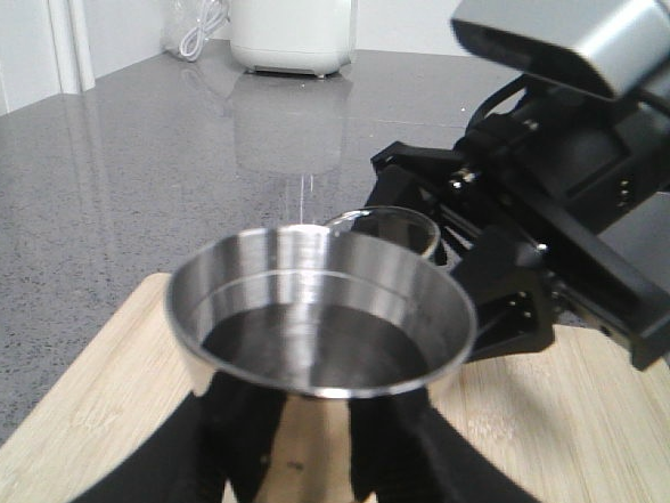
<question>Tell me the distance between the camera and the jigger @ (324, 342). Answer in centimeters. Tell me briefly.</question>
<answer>The camera is 10.5 cm from the jigger @ (324, 342).</answer>
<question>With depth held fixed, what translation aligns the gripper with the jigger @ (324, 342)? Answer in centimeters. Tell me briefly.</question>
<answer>The offset is 0.4 cm right and 1.9 cm up.</answer>
